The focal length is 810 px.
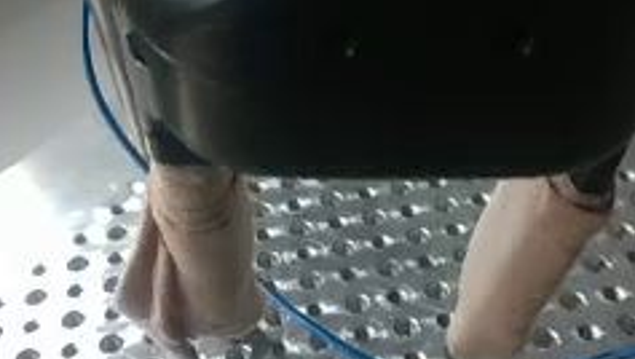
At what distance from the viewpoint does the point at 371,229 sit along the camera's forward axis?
1.014 ft

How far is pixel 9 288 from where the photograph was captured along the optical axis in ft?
0.985

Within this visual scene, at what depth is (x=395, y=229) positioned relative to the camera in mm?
308

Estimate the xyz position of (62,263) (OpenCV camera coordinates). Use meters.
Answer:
(-0.097, 0.032, 0.307)

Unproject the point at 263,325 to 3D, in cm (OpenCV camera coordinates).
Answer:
(-1.8, 5.0, 27.5)

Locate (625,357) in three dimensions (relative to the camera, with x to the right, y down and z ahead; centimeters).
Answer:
(9.6, 5.6, 25.1)

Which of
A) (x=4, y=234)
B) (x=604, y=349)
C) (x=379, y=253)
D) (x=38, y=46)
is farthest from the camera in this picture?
(x=38, y=46)

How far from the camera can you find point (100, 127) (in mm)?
376

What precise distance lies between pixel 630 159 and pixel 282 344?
161mm

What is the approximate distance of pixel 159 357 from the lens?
0.269 m

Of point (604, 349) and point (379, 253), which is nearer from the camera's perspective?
point (604, 349)

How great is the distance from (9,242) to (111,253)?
43 millimetres

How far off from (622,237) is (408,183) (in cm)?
8.3

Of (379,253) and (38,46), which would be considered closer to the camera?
(379,253)

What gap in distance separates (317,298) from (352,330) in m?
0.019

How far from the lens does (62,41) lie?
45.0 centimetres

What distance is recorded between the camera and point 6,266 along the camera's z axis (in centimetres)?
30.9

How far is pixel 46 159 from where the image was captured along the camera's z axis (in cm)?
36.0

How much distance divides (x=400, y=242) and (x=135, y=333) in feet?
0.334

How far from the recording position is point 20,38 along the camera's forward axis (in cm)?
45.7

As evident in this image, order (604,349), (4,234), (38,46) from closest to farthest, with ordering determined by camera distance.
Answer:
(604,349) → (4,234) → (38,46)

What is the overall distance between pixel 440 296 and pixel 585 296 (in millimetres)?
49
